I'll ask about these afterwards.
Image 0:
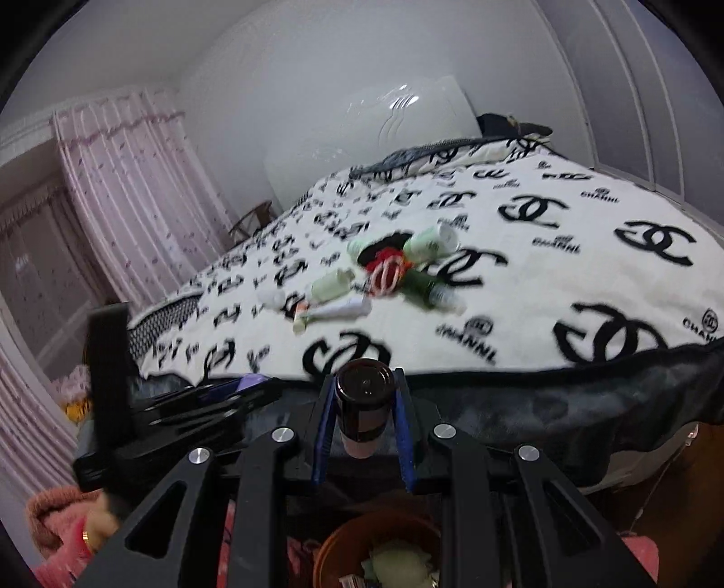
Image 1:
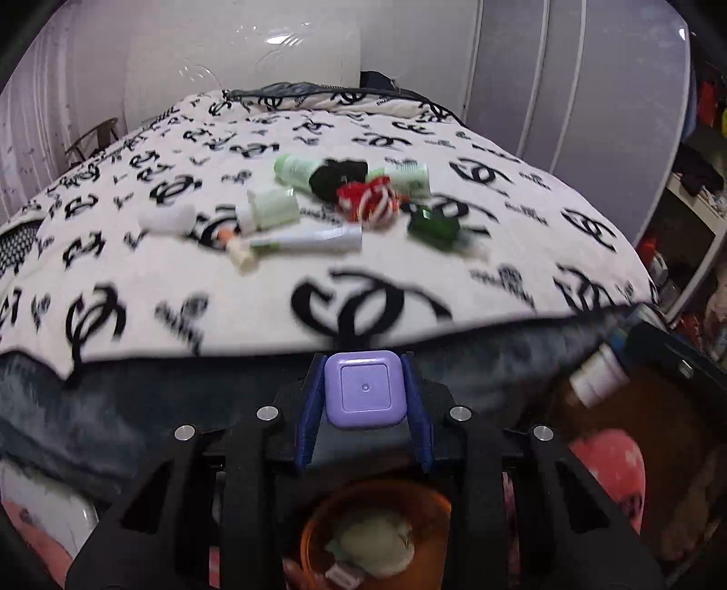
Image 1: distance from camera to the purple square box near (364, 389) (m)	0.10
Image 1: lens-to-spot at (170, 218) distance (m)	0.26
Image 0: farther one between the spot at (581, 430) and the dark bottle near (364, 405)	spot at (581, 430)
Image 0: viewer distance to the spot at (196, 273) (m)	1.97
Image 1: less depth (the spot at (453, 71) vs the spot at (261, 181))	spot at (261, 181)
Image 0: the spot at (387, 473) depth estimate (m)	0.25
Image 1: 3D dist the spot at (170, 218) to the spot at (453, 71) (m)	2.71
